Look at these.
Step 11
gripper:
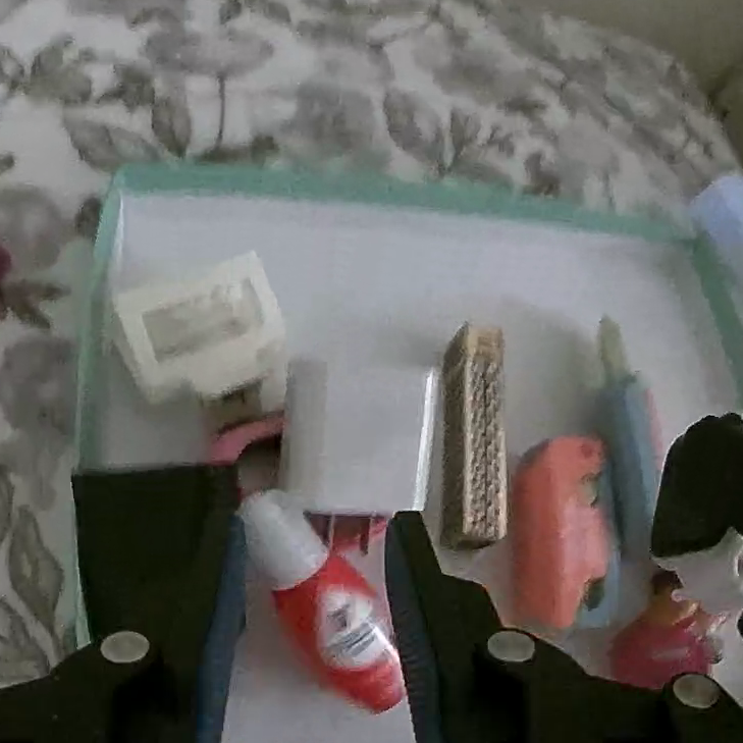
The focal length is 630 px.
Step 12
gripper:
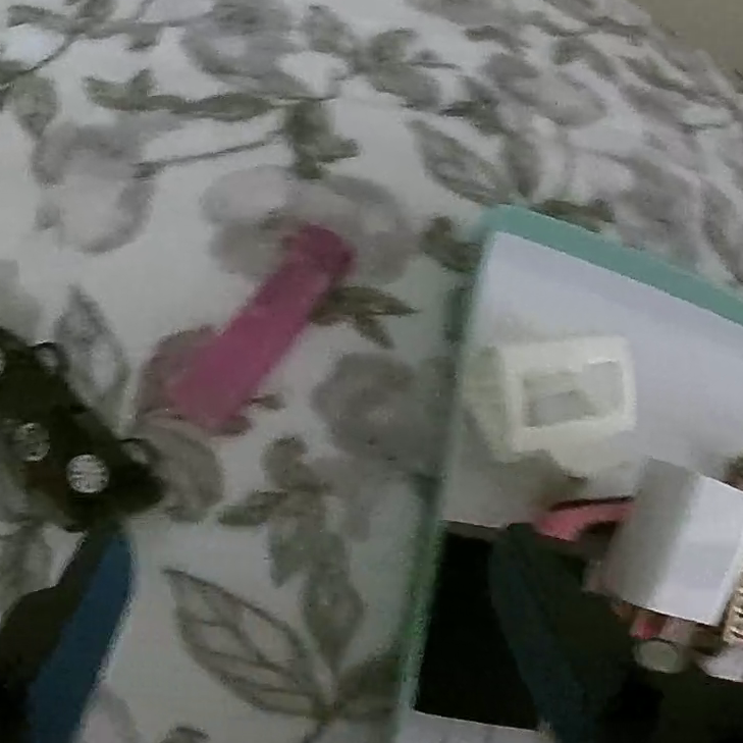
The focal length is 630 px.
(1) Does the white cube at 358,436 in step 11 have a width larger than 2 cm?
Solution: Yes
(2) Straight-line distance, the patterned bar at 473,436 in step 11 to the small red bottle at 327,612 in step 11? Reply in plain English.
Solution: Approximately 8.0 cm.
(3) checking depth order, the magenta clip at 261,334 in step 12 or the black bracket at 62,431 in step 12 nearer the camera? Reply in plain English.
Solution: the black bracket
